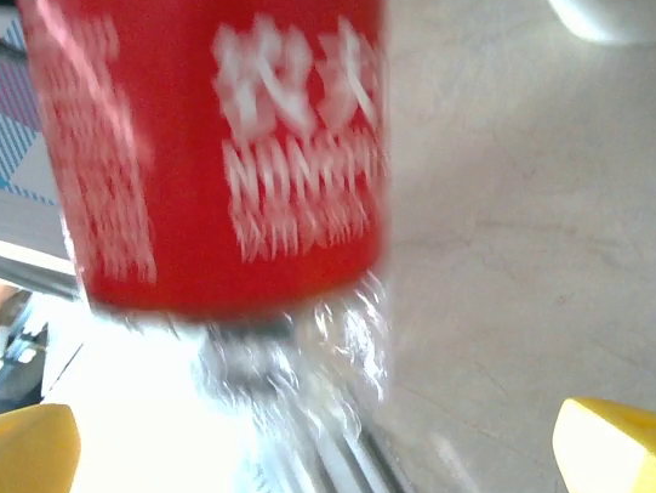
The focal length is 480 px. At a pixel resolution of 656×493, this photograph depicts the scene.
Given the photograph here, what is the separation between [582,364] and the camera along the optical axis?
0.958ft

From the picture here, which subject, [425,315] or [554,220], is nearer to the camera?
[554,220]

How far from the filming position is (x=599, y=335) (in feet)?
0.959

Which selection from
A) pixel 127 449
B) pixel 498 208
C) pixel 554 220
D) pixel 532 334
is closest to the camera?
pixel 532 334

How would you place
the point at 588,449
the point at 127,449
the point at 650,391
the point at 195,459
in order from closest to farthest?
the point at 588,449, the point at 650,391, the point at 195,459, the point at 127,449

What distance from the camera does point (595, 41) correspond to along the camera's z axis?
1.247 ft

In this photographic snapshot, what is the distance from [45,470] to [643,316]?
1.006ft

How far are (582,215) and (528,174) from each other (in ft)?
0.192

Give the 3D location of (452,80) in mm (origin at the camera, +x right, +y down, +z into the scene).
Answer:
(124, -165, 477)

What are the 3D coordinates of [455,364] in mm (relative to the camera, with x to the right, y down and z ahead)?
(92, 86, 350)

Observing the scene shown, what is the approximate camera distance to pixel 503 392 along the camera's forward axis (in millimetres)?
317

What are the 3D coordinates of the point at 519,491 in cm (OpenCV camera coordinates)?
(11.4, 14.6, 28.7)

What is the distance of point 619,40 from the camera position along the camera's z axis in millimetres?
359

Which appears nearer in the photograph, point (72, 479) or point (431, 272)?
point (72, 479)

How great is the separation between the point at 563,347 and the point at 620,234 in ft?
0.265

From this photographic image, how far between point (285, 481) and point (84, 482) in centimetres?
43.1

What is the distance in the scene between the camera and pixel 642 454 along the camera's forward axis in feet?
0.238

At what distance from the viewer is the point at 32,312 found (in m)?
1.266

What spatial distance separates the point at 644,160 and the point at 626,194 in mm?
26

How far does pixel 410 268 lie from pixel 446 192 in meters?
0.075

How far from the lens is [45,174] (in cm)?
66.9

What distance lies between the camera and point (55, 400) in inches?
35.24

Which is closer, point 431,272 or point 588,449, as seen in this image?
point 588,449
